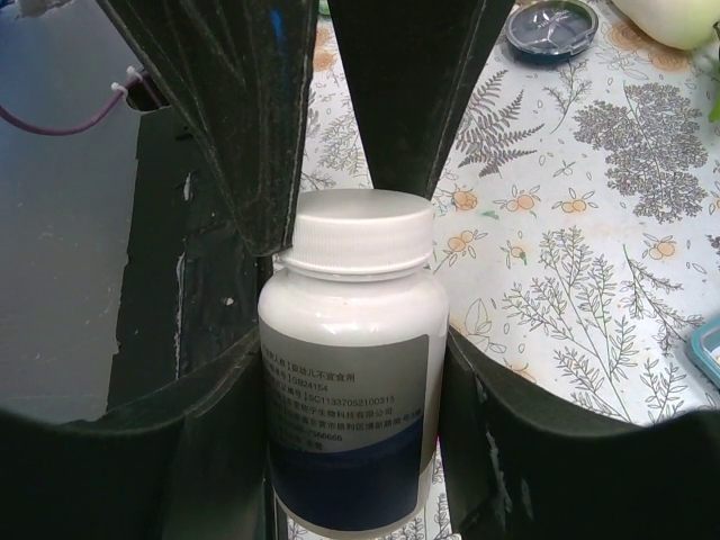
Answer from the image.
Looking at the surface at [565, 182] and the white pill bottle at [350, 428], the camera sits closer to the white pill bottle at [350, 428].
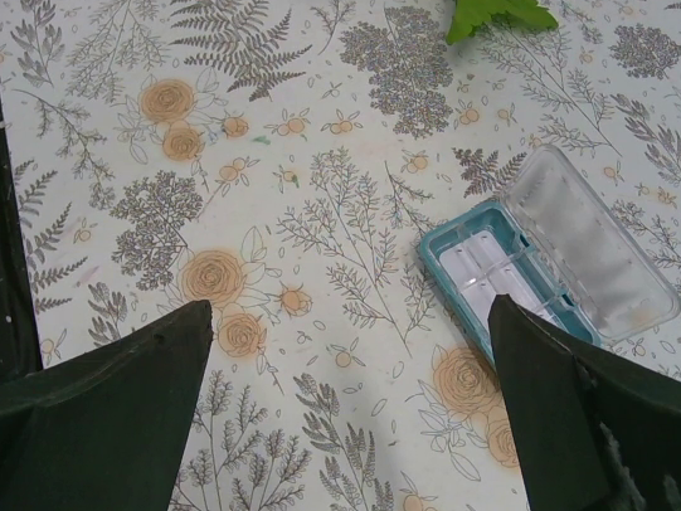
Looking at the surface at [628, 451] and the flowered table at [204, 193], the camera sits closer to the surface at [628, 451].
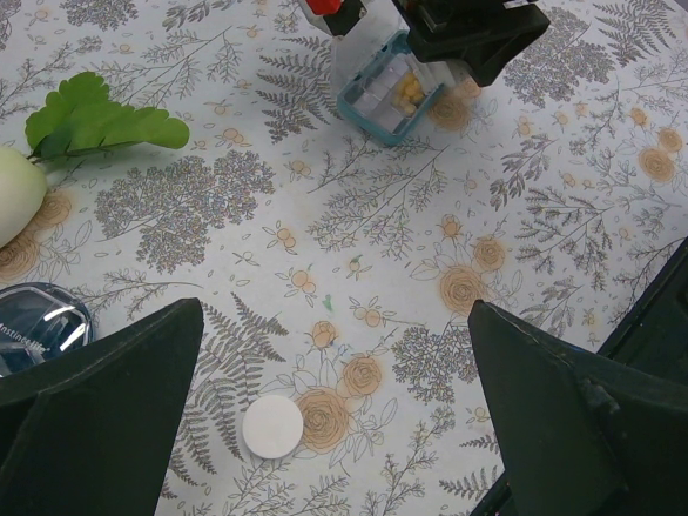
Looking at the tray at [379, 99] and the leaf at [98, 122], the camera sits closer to the leaf.
